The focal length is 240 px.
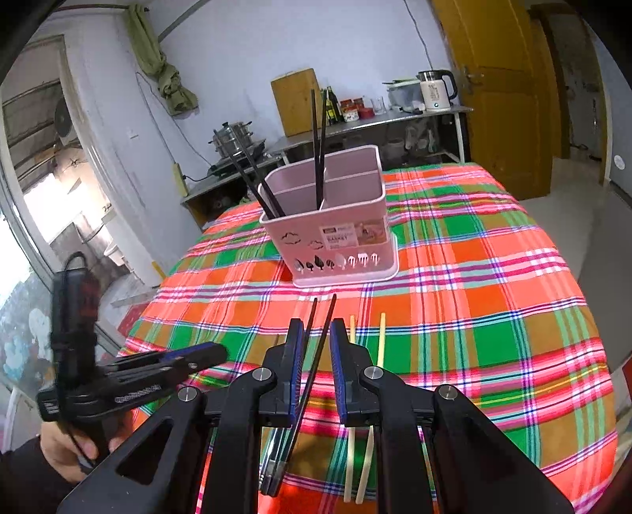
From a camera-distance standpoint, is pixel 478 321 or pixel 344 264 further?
pixel 344 264

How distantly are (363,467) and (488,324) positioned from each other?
0.177 m

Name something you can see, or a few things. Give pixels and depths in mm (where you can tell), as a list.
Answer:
- steel counter [375, 119]: 1185 mm
- pink utensil basket [336, 233]: 269 mm
- yellow door [506, 91]

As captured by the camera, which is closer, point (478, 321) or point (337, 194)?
point (478, 321)

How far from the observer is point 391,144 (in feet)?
4.684

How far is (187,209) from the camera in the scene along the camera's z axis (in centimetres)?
146.4

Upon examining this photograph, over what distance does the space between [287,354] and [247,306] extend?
263 millimetres

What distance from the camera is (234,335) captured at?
0.306 metres

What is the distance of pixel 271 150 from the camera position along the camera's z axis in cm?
127.7

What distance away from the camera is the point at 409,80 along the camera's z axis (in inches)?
42.39

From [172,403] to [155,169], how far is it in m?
1.599

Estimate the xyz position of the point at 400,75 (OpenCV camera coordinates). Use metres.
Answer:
(0.588, -1.293, 1.199)

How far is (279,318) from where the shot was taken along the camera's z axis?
12.05 inches

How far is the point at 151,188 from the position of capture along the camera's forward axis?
1174mm

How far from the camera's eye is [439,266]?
0.275m

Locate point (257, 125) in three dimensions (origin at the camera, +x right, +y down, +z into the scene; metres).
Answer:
(-0.419, -1.024, 1.541)

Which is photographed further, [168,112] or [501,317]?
[168,112]

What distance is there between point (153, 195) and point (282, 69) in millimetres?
1193
